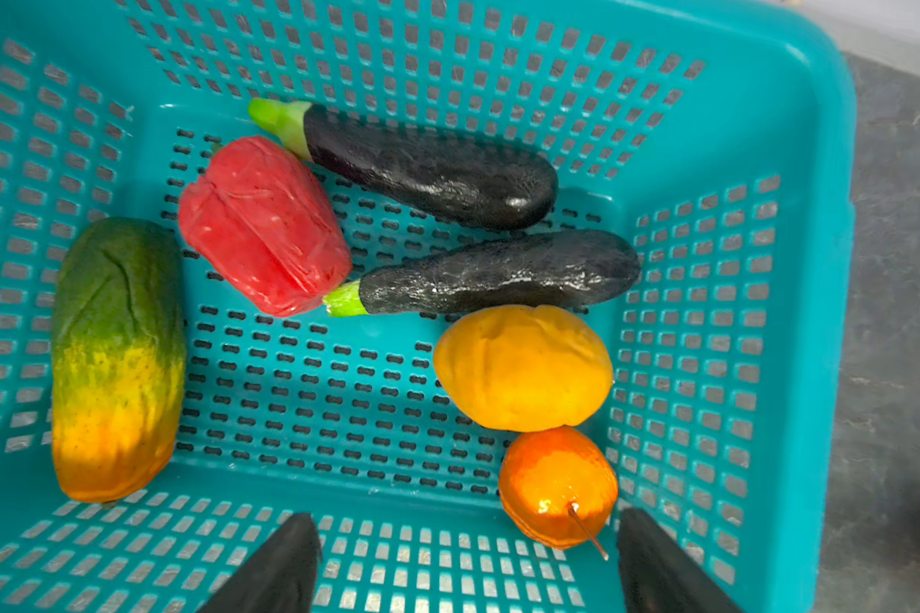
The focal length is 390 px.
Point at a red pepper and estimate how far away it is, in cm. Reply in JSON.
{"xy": [259, 221], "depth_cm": 17.2}
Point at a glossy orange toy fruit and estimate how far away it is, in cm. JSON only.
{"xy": [554, 473], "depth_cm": 19.0}
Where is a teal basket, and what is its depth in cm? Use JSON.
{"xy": [74, 86], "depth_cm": 18.3}
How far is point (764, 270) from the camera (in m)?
0.16
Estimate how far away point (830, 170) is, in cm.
14.4
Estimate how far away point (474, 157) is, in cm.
19.4
